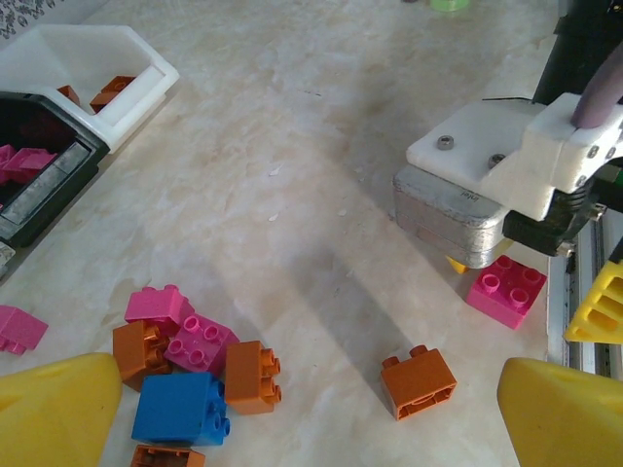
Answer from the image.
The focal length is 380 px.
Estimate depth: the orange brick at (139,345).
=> ~22.4 cm
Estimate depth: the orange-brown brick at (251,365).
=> ~20.4 cm
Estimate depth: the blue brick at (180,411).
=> ~19.6 cm
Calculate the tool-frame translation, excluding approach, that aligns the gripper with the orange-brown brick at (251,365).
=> left 3.0 cm / down 8.0 cm
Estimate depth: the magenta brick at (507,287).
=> ~21.7 cm
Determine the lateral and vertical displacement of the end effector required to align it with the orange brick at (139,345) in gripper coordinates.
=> left 9.9 cm / down 8.4 cm
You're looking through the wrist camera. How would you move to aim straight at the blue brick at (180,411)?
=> left 6.5 cm / down 9.5 cm
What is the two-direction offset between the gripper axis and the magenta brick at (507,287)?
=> right 11.4 cm / down 4.9 cm
